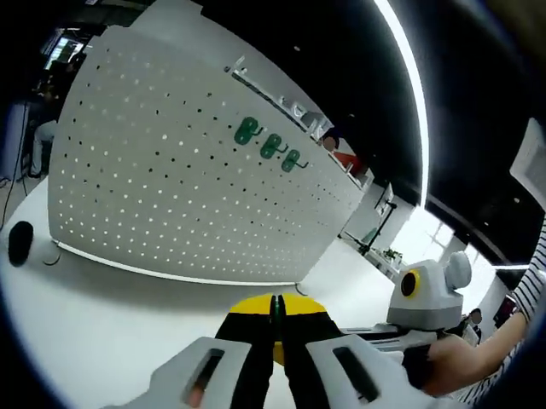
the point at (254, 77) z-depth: 226.7 centimeters
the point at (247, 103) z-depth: 22.8 centimeters
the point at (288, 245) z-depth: 44.3 centimeters
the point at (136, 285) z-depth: 23.4 centimeters
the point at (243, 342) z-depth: 5.7 centimeters
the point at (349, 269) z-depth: 106.4 centimeters
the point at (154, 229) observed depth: 24.9 centimeters
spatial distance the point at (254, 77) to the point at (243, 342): 309.1 centimeters
